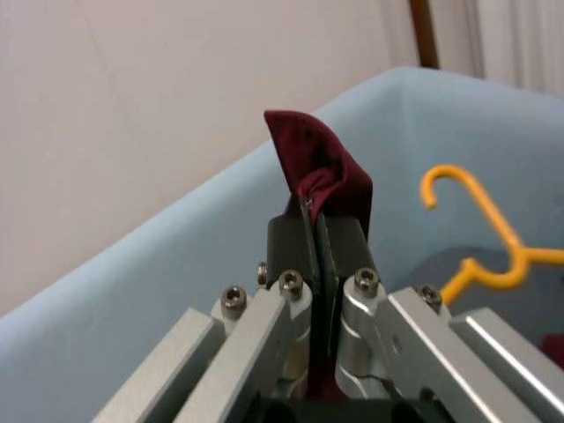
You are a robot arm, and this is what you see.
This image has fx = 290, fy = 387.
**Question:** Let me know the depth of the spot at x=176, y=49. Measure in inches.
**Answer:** 24.3

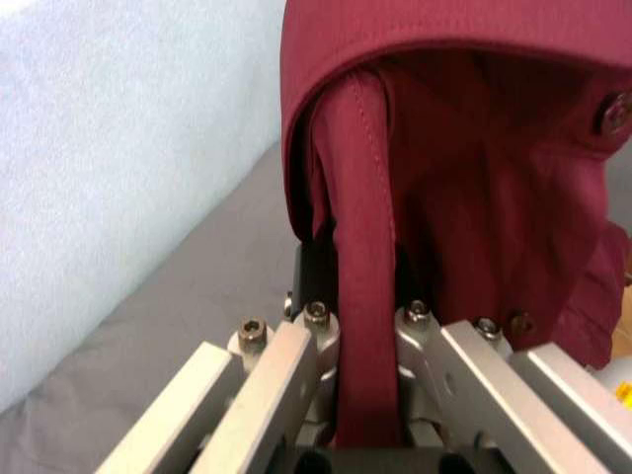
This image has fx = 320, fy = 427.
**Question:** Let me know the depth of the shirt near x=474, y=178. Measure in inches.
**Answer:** 6.4

